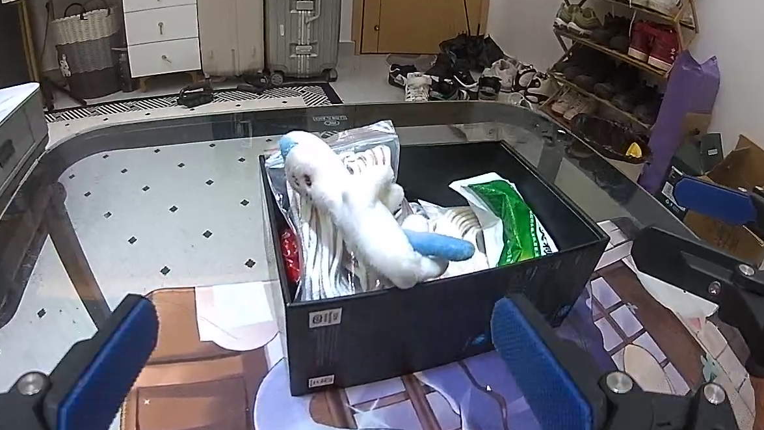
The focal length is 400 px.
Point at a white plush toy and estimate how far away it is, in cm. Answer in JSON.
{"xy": [359, 201], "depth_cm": 15.7}
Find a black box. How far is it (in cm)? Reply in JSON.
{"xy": [369, 337], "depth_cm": 16.2}
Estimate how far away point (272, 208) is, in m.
0.20
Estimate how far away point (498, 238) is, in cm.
20.4
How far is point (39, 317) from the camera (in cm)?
21.7
